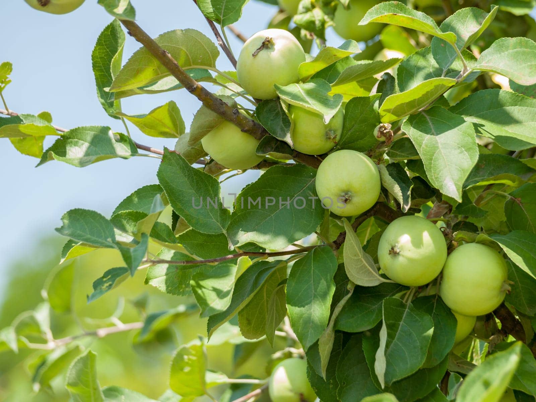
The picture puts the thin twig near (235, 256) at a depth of six hundred seventy millimetres.
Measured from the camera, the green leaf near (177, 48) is six hundred sixty-eight millimetres away.
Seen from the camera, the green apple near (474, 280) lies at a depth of six hundred twenty-two millimetres.
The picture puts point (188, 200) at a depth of six hundred sixty-two millimetres.
